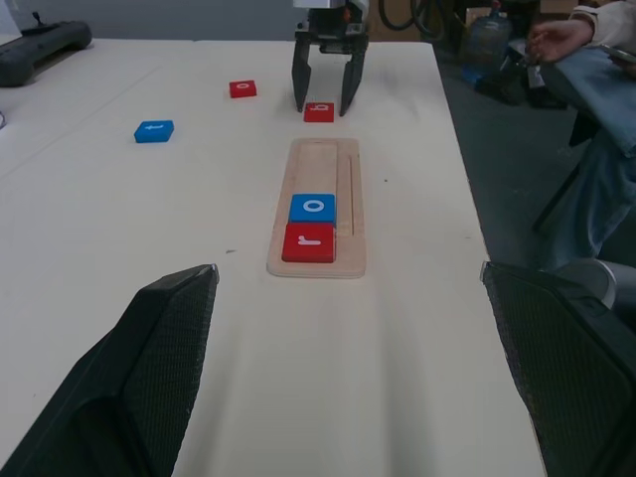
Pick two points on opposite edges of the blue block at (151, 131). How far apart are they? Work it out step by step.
Physical size ≈ 3.6 cm
Opposite edges: (135, 132), (173, 130)
Apparent size = sqrt((173 - 135)^2 + (132 - 130)^2) = 38 px
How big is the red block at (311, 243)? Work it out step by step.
Physical size ≈ 3.4 cm
Opposite edges: (283, 243), (334, 243)
Apparent size = 334 - 283 = 51 px
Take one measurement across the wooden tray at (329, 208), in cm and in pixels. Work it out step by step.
Physical size ≈ 6.5 cm
Opposite edges: (277, 208), (362, 208)
Apparent size = 362 - 277 = 85 px
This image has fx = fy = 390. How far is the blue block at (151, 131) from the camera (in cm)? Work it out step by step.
Depth = focal length * physical size / apparent size = 390 * 3.6 / 38 = 36.9 cm
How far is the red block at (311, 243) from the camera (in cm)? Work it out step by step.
Depth = focal length * physical size / apparent size = 390 * 3.4 / 51 = 26.0 cm
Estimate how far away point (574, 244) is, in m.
0.95
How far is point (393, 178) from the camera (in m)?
0.34
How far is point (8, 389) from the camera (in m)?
0.20
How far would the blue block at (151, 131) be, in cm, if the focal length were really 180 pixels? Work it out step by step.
Depth = focal length * physical size / apparent size = 180 * 3.6 / 38 = 17.1 cm
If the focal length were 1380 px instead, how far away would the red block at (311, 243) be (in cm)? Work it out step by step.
Depth = focal length * physical size / apparent size = 1380 * 3.4 / 51 = 92.0 cm
